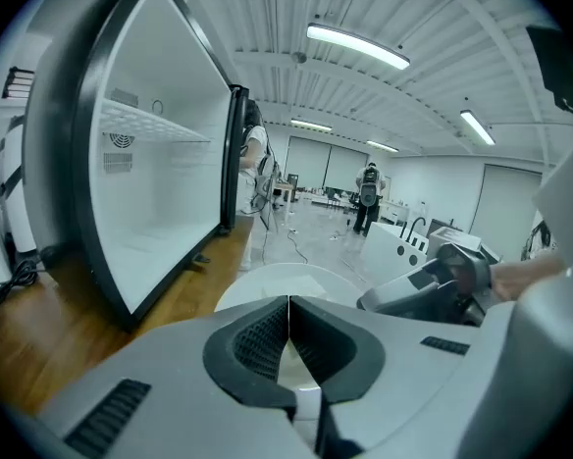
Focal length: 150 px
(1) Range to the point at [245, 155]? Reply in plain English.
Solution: 1.16 metres or so.
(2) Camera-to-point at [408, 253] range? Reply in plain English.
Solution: 1.60 metres.
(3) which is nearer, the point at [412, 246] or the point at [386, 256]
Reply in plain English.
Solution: the point at [412, 246]
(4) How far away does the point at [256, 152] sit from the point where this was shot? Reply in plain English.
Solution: Close to 1.18 metres.
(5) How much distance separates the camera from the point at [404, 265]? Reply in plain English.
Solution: Somewhere near 1.64 metres.
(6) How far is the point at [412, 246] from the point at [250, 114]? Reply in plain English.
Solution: It's about 2.42 metres.
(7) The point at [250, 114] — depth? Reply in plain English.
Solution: Roughly 1.18 metres from the viewpoint.
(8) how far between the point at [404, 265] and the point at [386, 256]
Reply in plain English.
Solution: approx 0.40 metres
